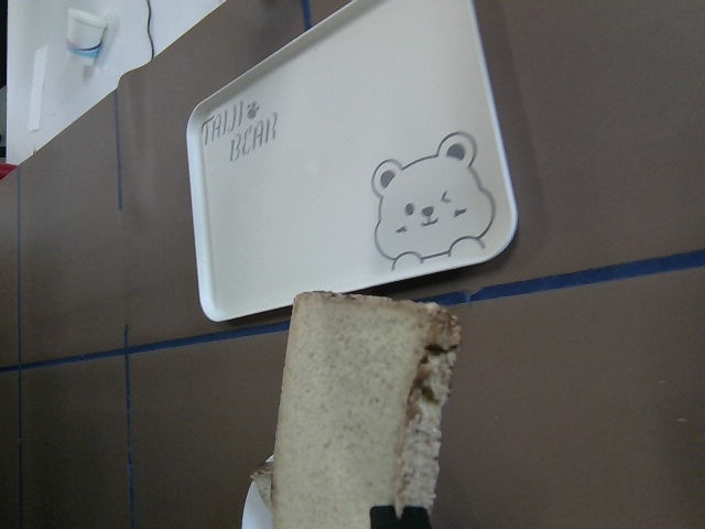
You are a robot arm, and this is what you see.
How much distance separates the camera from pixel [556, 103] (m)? About 0.365 m.
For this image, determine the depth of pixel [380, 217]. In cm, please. It's 45.4 cm away.
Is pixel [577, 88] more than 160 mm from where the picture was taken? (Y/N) Y
